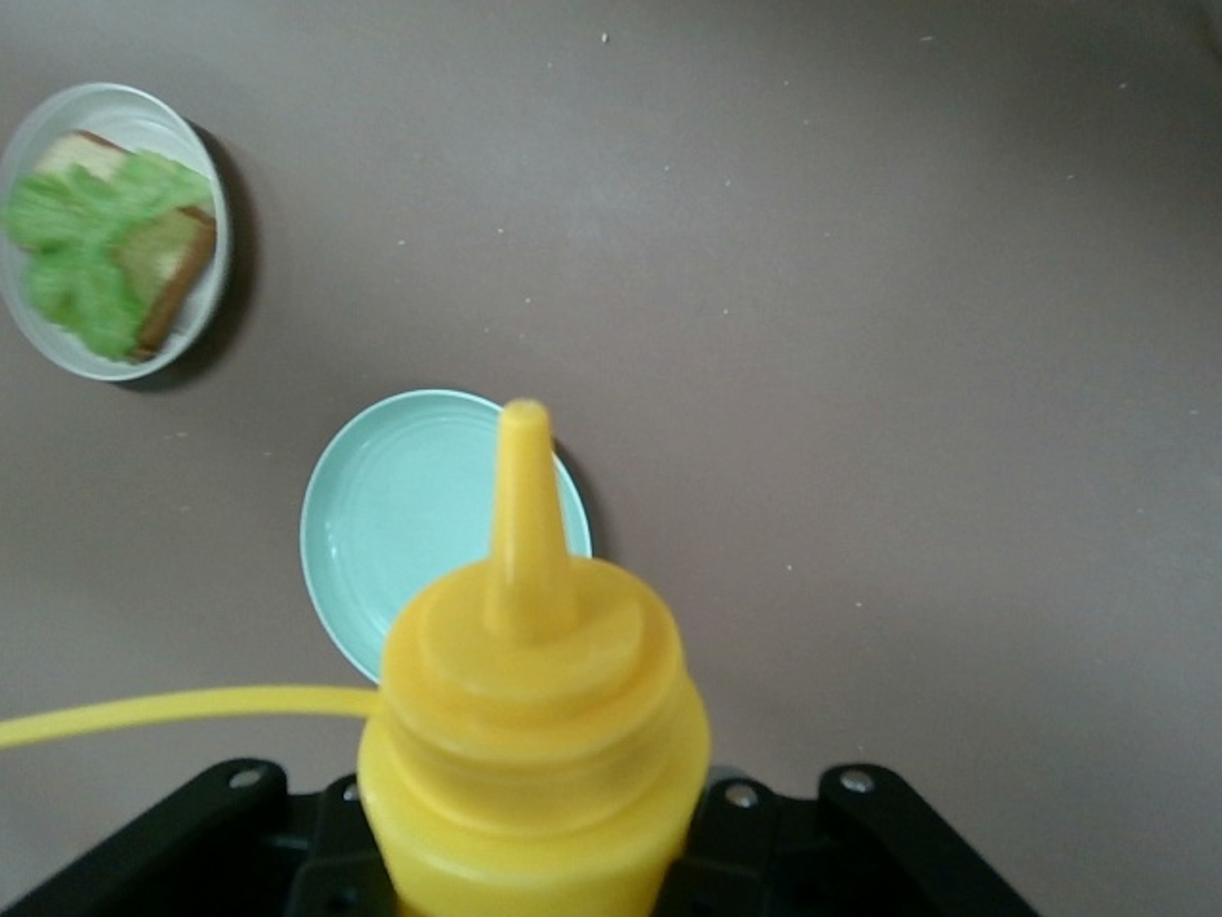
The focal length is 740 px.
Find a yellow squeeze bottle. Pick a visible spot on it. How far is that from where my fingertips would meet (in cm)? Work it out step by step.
Where the fingertips would meet: pixel (567, 731), depth ≈ 16.4 cm
Yellow squeeze bottle: pixel (531, 763), depth ≈ 9.8 cm
Ahead = object depth - fingertip depth = 9.8 - 16.4 = -6.6 cm
Right of the fingertips ≈ 0.0 cm
Down from the fingertips ≈ -2.0 cm
Straight-line distance = √(ahead² + right² + down²) = √((-6.6)² + 0.0² + (-2.0)²) = 6.9 cm
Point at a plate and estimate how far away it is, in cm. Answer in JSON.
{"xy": [396, 514], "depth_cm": 48.1}
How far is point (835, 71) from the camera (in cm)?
39.6
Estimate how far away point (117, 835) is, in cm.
9.3
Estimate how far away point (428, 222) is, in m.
0.468
